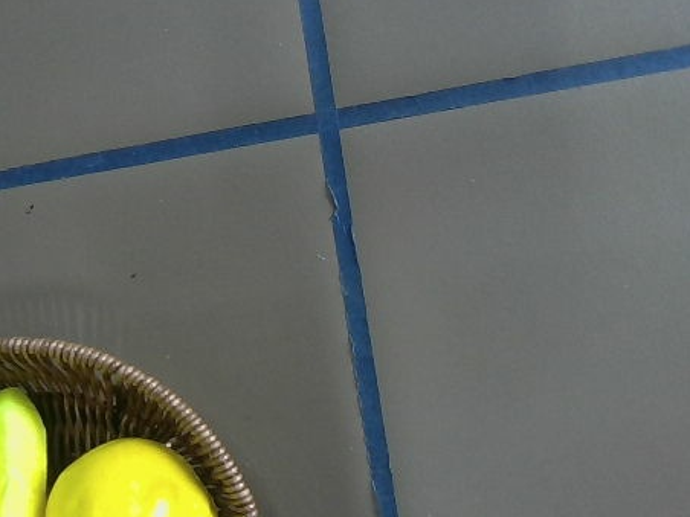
**Determine whether the spot at (390, 11) is located at a distance greater than 6 inches from the camera.
[a] No
[b] Yes**
b

**Can you tell how far the spot at (84, 375) is from the camera?
[a] 6.6 inches
[b] 25.2 inches
[c] 12.9 inches**
c

**Could you check if the spot at (228, 52) is closer to the camera than 6 inches?
[a] Yes
[b] No**
b

**Depth to the spot at (481, 215), please.
[a] 13.3 inches
[b] 26.8 inches
[c] 18.9 inches**
a

**Compute the norm of the vector from the spot at (643, 232) to the spot at (228, 52).
[a] 18.0 inches
[b] 4.0 inches
[c] 1.9 inches
[d] 8.5 inches**
d

